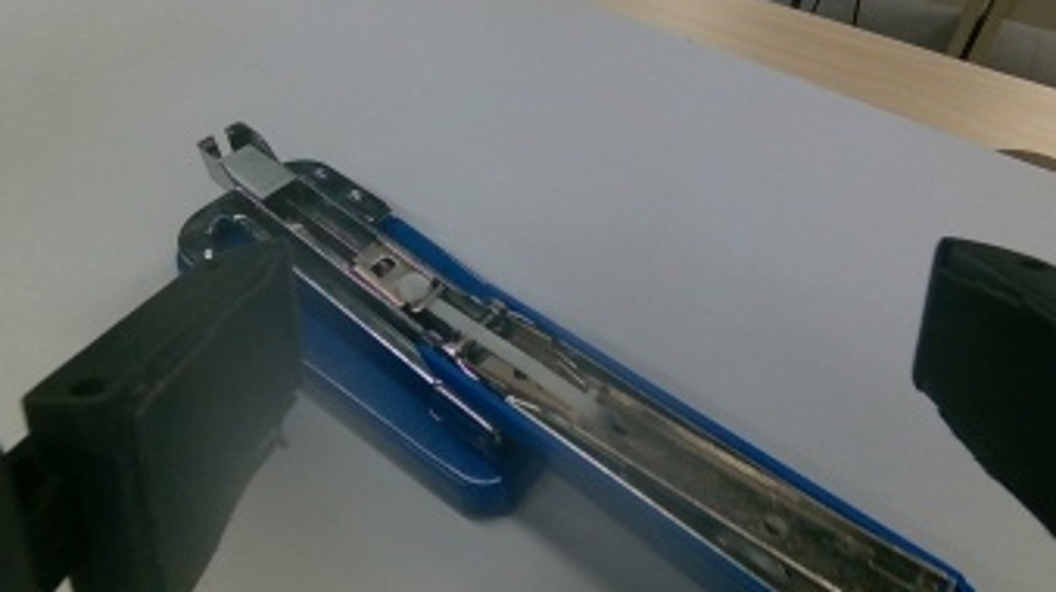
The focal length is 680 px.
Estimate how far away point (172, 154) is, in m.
0.255
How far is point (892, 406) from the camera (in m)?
0.177
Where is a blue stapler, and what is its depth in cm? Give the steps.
Position in the image: (487, 400)
Edge pixels: (491, 514), (597, 349)
Apparent size = sqrt((597 - 491)**2 + (514 - 349)**2) = 196 px
Physical size ~ 4.6 cm
Distance = focal length * physical size / apparent size = 680 * 4.6 / 196 = 16.0 cm
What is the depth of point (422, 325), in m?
0.160
